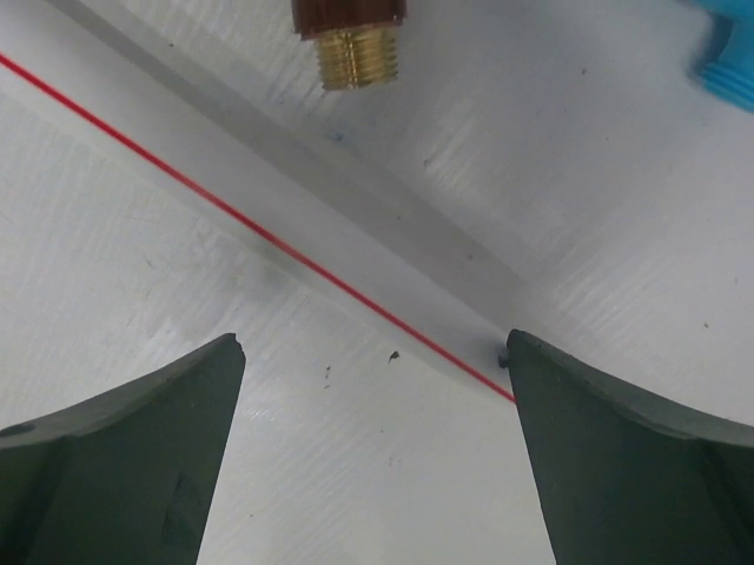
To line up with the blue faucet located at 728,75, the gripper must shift right.
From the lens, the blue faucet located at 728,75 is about 12 centimeters away.
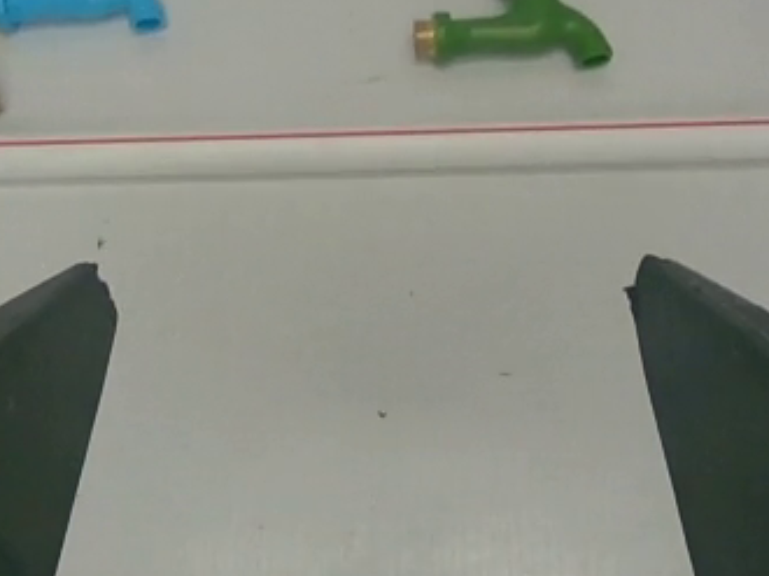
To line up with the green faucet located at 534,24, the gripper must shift right.
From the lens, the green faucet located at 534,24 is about 49 centimeters away.
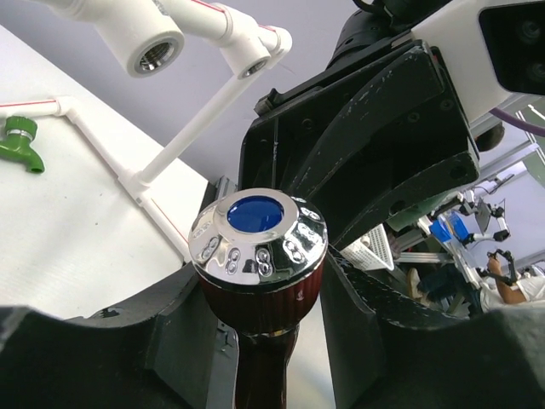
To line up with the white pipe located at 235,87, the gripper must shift left.
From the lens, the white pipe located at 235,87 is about 45 centimeters away.
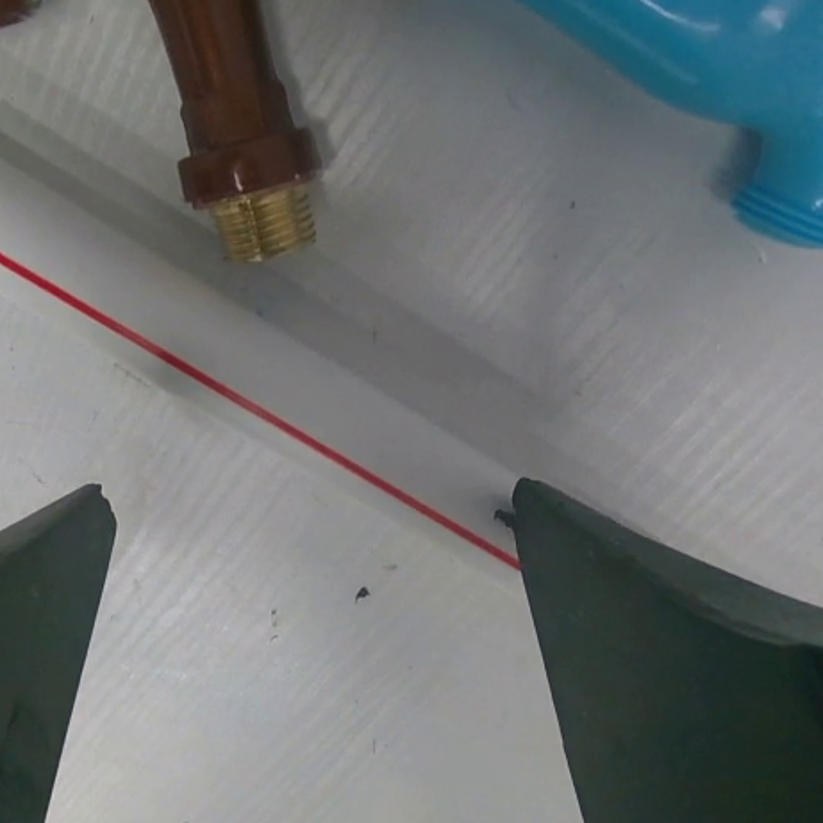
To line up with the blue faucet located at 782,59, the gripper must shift right.
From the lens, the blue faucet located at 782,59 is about 12 centimeters away.
